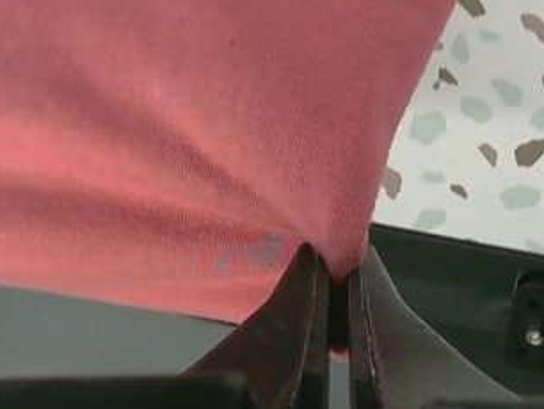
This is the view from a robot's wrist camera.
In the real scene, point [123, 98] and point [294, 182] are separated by 2.2 inches, point to point.
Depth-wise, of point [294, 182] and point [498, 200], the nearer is point [294, 182].
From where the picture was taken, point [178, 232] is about 6.4 inches away.
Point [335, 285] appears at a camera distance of 4.7 inches.
